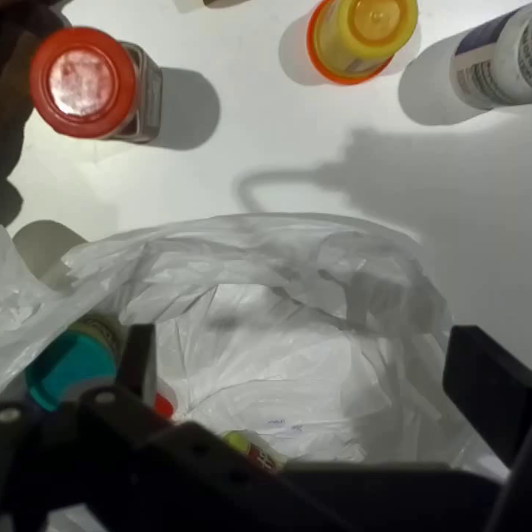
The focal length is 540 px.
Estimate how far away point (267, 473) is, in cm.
8.7
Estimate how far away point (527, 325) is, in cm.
34.3
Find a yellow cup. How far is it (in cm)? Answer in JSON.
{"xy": [361, 30], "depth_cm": 26.3}
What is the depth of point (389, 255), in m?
0.289
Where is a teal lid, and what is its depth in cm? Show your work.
Location: (75, 360)
Endpoints: (28, 388), (104, 345)
Size in the image = sqrt((104 - 28)^2 + (388 - 345)^2) = 87 px
True size: about 5.1 cm
Depth = focal length * true size / size in the image = 540 * 5.1 / 87 = 31.7 cm
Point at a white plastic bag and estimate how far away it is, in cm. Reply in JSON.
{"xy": [295, 309], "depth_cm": 34.3}
